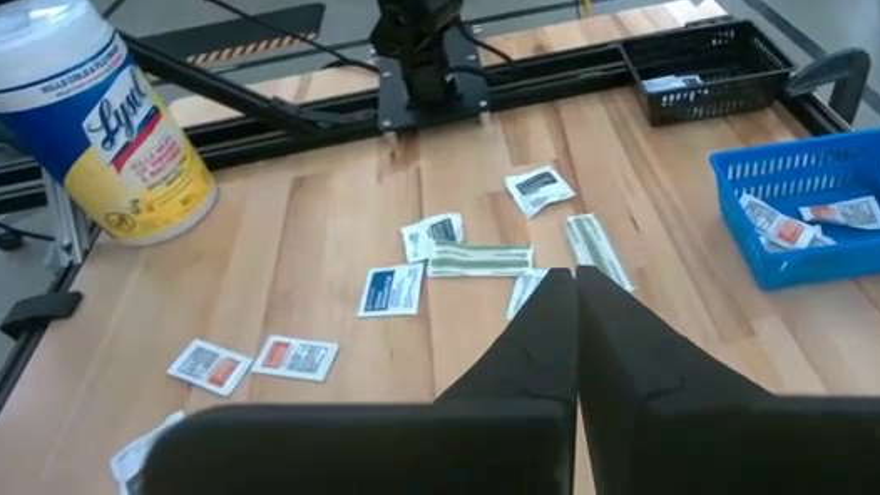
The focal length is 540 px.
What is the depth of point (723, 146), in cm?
53.1
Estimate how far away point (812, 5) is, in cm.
242.3
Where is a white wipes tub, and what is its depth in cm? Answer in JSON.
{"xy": [94, 119], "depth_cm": 43.6}
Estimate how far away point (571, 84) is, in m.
0.616
